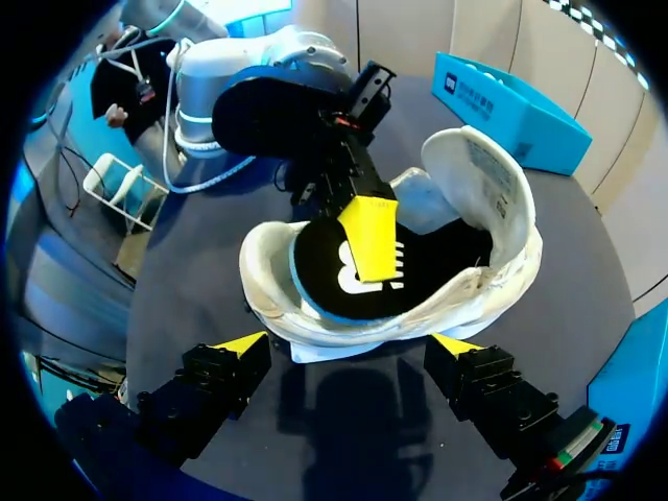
Q1. How far does the camera sit from the black insole seen at (326, 280)? Round it. Reply in plain English.
A1. The distance between the camera and the black insole seen at (326, 280) comes out to 0.10 m.

Q2. Estimate the distance from the camera to the point at (437, 395). Round it. Reply in plain English.
A2. The point at (437, 395) appears at a camera distance of 0.16 m.

Q3. Can you tell me whether the point at (418, 216) or the point at (452, 192) is closer to the camera? Reply in plain English.
A3. Looking at the point at (418, 216) and the point at (452, 192), the camera sits closer to the point at (452, 192).

Q4. How much farther away does the point at (494, 342) sit than the point at (459, 425)? Round it. Reply in plain English.
A4. From the camera, the point at (494, 342) is more distant than the point at (459, 425) by 0.04 m.

